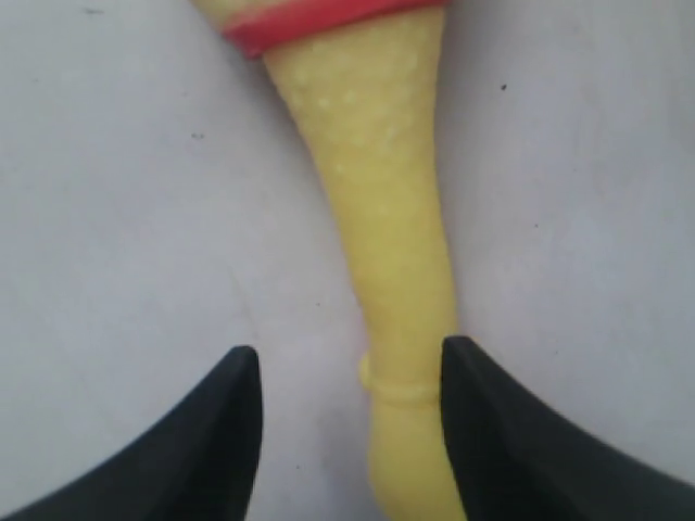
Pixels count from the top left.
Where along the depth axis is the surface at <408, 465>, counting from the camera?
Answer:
Looks like 5.0 in.
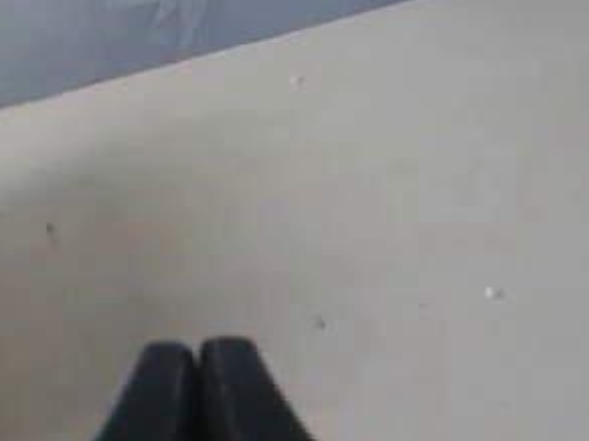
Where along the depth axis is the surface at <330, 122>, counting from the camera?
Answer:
Looks like 22.5 in.
